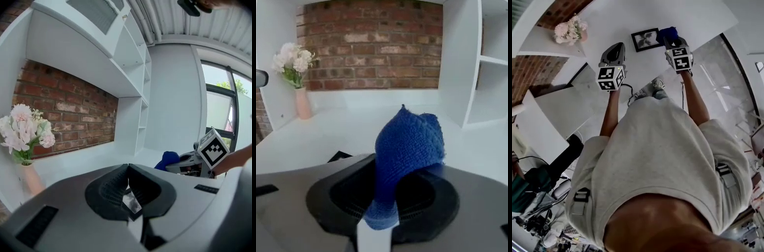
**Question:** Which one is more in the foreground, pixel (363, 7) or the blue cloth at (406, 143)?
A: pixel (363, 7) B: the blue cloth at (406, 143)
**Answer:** B

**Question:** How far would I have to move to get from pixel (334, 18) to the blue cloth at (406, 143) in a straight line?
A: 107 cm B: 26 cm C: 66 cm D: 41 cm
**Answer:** C

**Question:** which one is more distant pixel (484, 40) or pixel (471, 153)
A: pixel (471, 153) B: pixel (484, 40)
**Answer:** B

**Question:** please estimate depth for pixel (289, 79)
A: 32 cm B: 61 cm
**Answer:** A

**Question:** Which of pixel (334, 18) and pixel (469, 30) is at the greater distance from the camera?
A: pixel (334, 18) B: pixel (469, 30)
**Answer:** A

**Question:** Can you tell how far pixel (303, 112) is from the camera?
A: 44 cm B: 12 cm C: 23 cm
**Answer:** A

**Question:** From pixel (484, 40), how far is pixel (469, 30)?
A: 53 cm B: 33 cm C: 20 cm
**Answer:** B

